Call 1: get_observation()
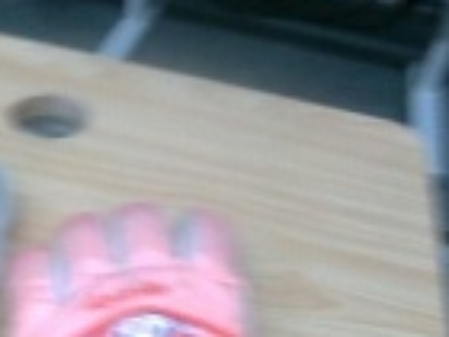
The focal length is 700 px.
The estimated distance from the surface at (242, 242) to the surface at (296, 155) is 93 mm.
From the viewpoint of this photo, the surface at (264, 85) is 1667 mm away.
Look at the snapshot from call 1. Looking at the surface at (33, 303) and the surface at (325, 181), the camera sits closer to the surface at (33, 303).
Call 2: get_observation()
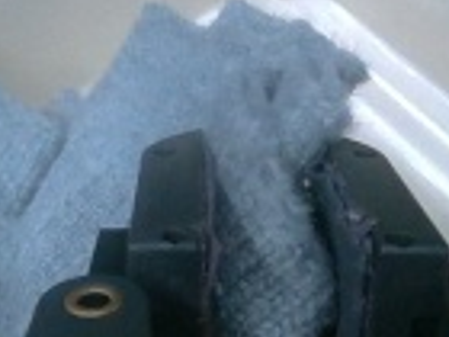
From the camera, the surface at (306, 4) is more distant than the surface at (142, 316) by 198 mm.
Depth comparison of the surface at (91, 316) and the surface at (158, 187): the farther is the surface at (158, 187).
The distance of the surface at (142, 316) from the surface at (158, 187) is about 24 mm.
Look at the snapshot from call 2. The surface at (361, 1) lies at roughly 247 mm from the camera.
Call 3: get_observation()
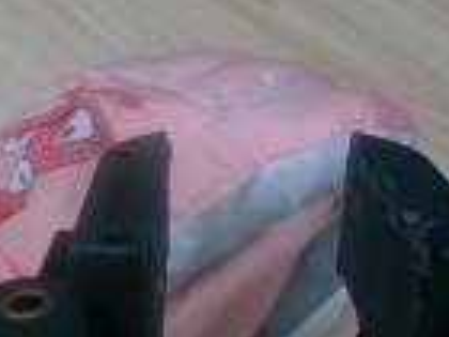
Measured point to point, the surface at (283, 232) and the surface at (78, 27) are 176 mm apart.
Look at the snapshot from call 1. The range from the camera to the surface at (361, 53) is 1882 mm.
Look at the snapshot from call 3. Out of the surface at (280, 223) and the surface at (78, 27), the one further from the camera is the surface at (78, 27).
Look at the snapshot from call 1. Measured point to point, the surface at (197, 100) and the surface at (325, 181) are 109 mm apart.
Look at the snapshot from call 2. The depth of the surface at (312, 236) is 89 mm.
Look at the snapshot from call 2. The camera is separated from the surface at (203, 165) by 92 mm.
